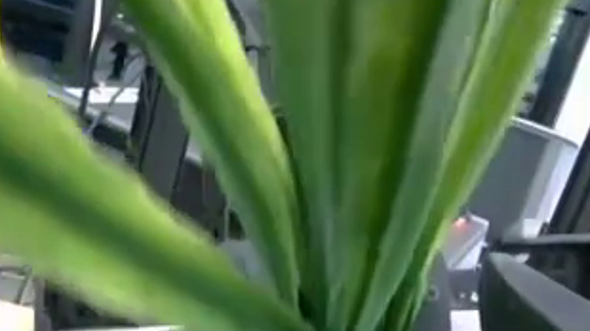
I'd like the distance from the camera to the point at (560, 229). Report lengths in cm.
Approximately 51.3 cm.
Is the point at (174, 149) further back in the scene than the point at (541, 139)? True or false?
False.
Quick one: depth of the point at (183, 168) (cm)?
It's 49.2 cm away.
Depth to the point at (499, 271), please. Report lengths in cm.
9.3 cm from the camera.
